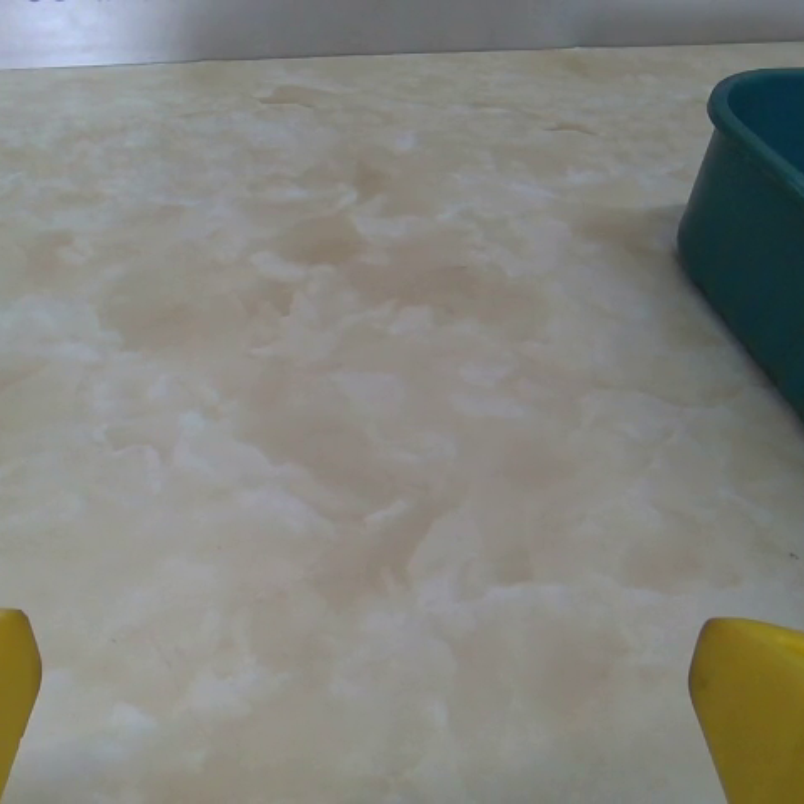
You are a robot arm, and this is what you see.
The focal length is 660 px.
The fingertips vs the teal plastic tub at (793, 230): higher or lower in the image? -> lower
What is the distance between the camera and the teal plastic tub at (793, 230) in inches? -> 8.0
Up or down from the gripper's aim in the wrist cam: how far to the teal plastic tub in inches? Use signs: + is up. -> +1.3
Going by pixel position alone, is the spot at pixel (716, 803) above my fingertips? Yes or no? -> no
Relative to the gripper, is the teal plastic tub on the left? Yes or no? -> no
